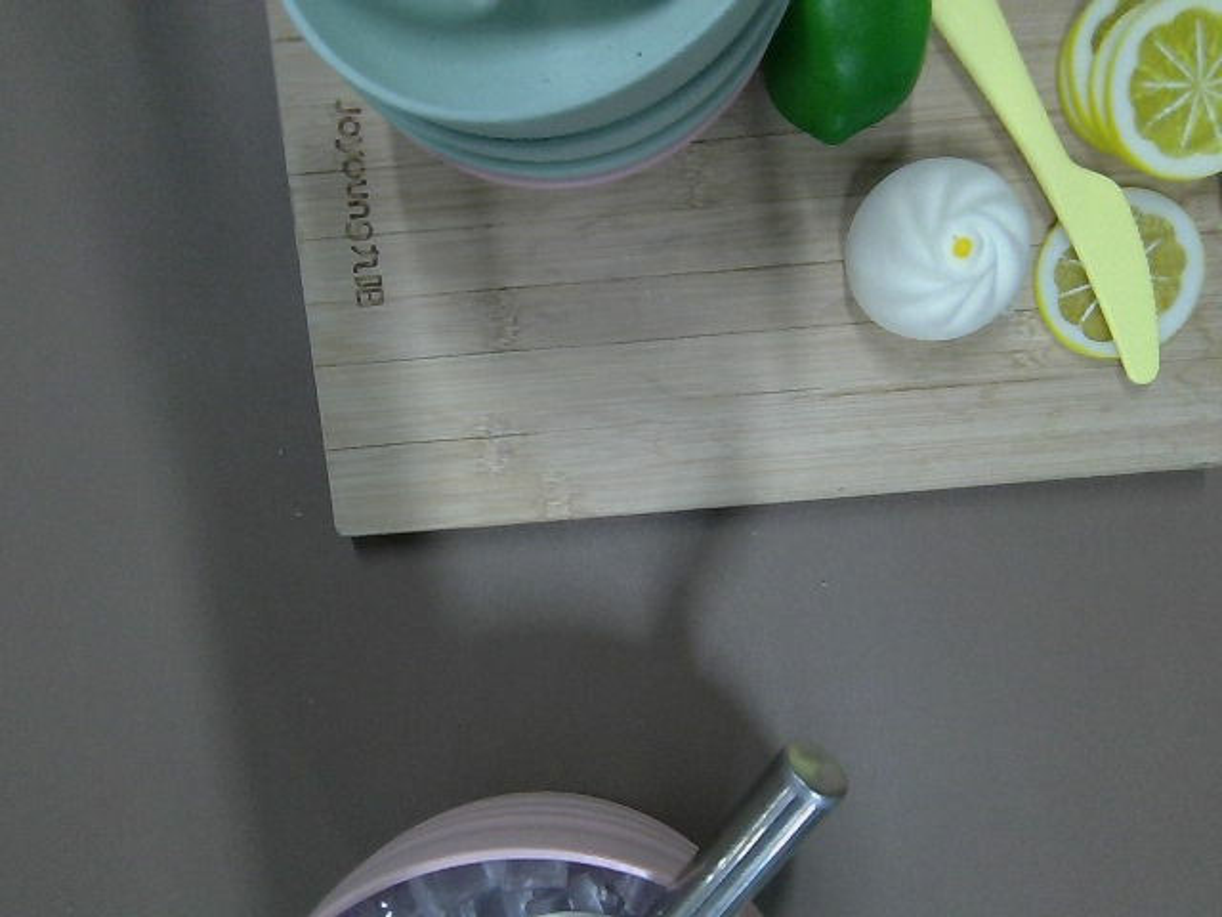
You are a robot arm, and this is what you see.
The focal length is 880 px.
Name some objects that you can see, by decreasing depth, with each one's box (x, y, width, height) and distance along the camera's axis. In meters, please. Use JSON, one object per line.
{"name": "wooden cutting board", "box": [269, 0, 953, 535], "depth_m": 0.319}
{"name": "lemon slice", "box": [1033, 189, 172, 170], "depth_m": 0.314}
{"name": "yellow plastic knife", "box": [932, 0, 227, 384], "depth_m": 0.305}
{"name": "lemon slice", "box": [1058, 0, 88, 149], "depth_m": 0.293}
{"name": "lemon slice", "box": [1096, 0, 126, 180], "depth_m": 0.290}
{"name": "green bell pepper", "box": [762, 0, 170, 143], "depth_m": 0.262}
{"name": "teal bowl", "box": [284, 0, 480, 138], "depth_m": 0.247}
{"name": "metal cylindrical handle", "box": [649, 745, 199, 172], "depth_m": 0.219}

